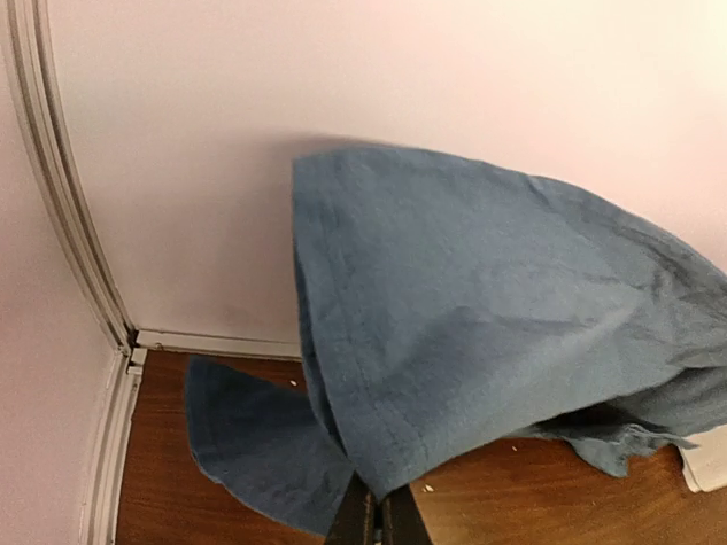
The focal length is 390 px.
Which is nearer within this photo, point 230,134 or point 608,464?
point 230,134

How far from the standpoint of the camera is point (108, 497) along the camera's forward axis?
0.318m

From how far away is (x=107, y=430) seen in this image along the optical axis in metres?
0.389

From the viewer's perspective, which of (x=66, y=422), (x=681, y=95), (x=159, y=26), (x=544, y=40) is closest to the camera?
(x=159, y=26)

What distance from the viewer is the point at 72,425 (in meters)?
0.333

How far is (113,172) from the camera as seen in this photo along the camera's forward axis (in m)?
0.307

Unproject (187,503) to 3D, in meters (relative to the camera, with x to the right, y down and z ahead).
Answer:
(-0.193, 0.249, 0.339)

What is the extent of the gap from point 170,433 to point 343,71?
41.8 centimetres

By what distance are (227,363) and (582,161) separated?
47.9cm

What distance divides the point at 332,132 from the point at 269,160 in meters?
0.061

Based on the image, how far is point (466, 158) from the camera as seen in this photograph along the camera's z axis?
322 millimetres

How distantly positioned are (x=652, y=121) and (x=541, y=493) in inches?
18.46

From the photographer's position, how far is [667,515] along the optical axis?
0.395 metres

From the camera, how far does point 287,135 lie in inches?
12.07

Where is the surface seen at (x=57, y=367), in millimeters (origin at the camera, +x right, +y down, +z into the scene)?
(-326, 98, 315)

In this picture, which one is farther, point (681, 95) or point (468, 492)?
point (468, 492)

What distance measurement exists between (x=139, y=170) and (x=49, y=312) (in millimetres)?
174

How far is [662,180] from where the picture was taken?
0.355 m

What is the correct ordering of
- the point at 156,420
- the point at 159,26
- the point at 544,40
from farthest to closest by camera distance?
the point at 156,420
the point at 544,40
the point at 159,26

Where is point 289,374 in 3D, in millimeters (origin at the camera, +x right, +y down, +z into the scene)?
(-95, 131, 479)

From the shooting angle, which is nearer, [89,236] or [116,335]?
[89,236]

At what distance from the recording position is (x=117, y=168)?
0.305 m

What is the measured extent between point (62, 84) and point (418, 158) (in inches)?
12.53
